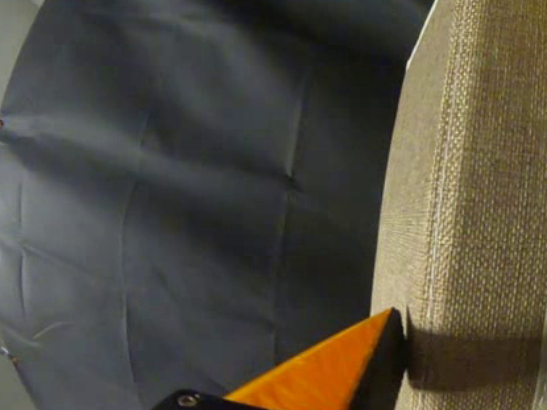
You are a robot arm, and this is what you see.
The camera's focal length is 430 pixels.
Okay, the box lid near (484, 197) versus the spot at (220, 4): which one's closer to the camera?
box lid near (484, 197)
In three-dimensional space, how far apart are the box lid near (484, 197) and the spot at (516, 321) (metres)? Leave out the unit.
0.049
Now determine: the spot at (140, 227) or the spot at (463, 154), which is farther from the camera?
spot at (140, 227)
